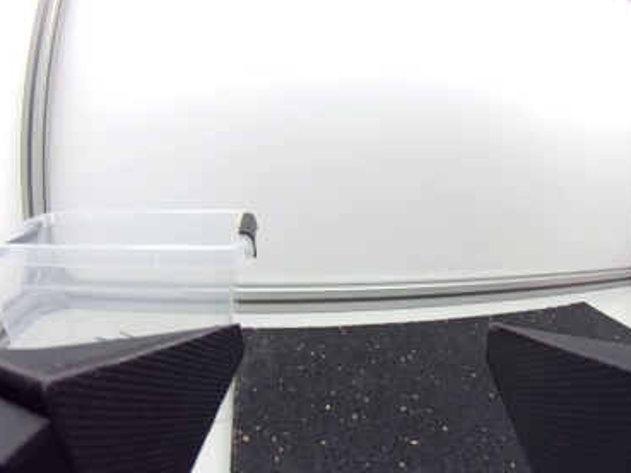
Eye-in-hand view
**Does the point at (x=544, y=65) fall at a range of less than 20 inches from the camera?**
No

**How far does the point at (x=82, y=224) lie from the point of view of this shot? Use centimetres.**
42.6 centimetres

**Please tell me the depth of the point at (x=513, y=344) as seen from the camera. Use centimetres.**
8.3 centimetres

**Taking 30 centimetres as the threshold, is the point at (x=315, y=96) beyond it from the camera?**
Yes

